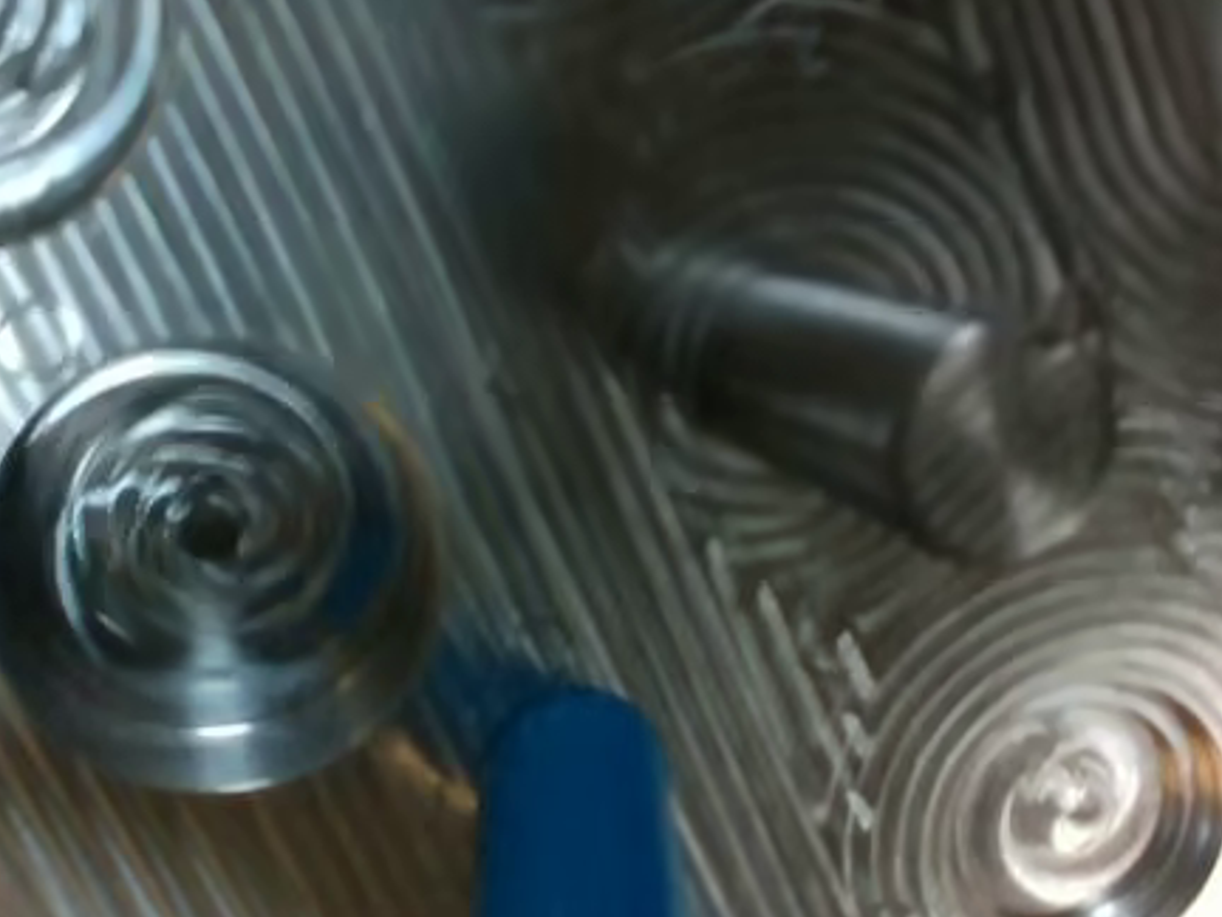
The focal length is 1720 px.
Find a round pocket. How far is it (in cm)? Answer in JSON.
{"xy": [202, 570], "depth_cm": 15.7}
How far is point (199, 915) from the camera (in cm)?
16.0
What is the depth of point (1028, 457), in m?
0.118
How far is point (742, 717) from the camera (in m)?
0.166
